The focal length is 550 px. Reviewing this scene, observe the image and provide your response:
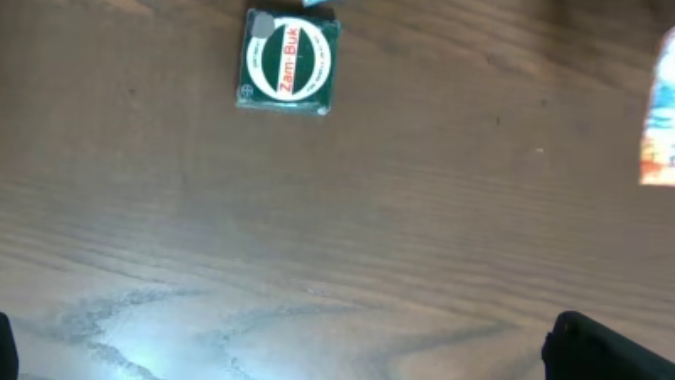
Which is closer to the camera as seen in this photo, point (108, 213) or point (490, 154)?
point (108, 213)

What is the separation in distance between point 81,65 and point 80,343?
0.19 metres

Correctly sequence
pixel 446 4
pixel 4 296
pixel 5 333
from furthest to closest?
pixel 446 4, pixel 4 296, pixel 5 333

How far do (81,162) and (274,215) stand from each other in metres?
0.14

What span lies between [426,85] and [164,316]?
0.24 meters

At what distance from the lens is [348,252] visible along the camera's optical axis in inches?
15.30

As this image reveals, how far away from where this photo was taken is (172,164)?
1.193 ft

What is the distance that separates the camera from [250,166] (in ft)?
1.23

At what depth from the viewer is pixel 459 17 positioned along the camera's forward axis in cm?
40.6

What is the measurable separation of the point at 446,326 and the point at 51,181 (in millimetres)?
290

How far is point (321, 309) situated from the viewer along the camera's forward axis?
0.39m

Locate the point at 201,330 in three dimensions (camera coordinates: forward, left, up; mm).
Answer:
(368, 92, -94)

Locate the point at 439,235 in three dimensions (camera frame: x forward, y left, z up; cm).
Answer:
(40.2, -7.1, -3.2)

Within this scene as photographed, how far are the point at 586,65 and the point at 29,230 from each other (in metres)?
0.42

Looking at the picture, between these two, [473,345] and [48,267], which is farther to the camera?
[473,345]

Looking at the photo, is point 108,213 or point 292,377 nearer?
point 108,213

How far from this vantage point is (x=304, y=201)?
1.254ft

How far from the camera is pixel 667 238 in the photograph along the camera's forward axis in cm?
43.8

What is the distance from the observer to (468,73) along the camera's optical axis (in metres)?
0.41

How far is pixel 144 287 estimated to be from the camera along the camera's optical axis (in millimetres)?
360

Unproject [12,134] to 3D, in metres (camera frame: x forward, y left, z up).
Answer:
(0.342, 0.217, 0.037)

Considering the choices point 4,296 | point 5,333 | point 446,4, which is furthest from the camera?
point 446,4

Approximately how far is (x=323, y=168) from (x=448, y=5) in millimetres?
151
